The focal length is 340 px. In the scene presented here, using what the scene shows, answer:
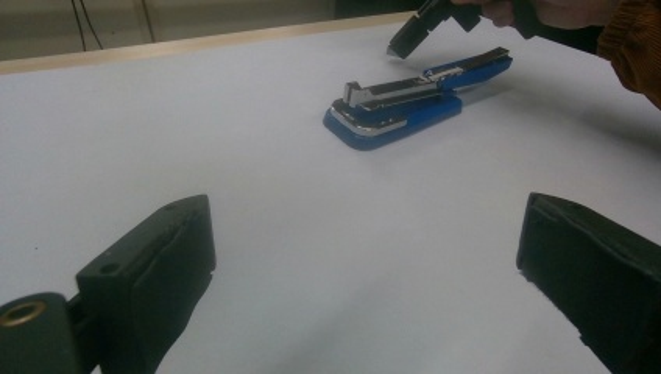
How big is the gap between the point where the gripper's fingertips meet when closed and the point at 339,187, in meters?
0.12

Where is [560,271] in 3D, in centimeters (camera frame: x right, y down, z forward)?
(5.2, 1.9, 7.6)

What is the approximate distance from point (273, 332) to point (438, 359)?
7.6 centimetres

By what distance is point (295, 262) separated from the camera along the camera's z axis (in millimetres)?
183

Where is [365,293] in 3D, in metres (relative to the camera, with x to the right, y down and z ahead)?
(0.018, 0.054, 0.173)

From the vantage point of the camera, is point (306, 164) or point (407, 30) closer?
point (306, 164)

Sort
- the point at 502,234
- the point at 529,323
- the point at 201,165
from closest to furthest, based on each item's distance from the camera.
the point at 529,323, the point at 502,234, the point at 201,165

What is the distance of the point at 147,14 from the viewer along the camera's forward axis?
1271mm

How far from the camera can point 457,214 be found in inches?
8.72

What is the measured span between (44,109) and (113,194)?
0.13 metres

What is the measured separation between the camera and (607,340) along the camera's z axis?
0.07m

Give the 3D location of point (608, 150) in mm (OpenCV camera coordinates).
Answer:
(247, -33, 299)

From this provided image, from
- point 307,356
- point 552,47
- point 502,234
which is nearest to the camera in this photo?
point 307,356

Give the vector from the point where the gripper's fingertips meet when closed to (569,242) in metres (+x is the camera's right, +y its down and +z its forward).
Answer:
(0.042, 0.005, -0.040)

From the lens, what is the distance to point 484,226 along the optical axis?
0.21 metres

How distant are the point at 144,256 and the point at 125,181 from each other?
18.2 cm

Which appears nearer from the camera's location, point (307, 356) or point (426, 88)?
point (307, 356)

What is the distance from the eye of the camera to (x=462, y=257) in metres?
0.20

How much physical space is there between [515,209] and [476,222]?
0.116 ft

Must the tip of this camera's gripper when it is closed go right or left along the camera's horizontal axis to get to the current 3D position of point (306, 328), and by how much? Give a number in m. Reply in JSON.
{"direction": "left", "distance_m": 0.021}

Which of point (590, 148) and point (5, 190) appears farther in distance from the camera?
point (590, 148)

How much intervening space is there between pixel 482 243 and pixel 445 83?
0.16 m

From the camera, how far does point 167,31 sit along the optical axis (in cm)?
135.1

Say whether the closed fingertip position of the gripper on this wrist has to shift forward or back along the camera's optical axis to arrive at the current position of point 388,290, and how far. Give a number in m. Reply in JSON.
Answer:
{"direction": "forward", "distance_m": 0.061}

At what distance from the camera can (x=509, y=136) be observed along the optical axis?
0.30 meters

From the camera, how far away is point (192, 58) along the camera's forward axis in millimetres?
360

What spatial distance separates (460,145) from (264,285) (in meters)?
0.20
